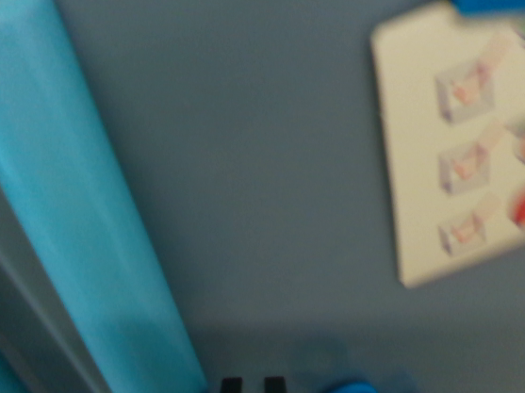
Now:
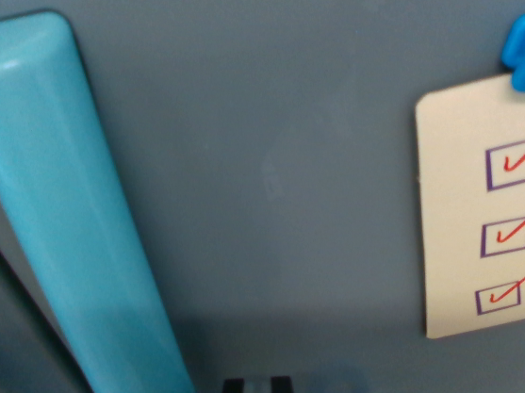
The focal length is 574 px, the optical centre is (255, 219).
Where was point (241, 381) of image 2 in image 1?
on the gripper
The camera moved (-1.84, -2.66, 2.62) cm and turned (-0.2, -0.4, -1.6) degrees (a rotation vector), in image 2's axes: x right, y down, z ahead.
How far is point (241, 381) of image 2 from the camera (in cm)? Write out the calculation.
Match in image 1: it moves with the camera, so can't triangulate
Depth ≈ 14.7 cm
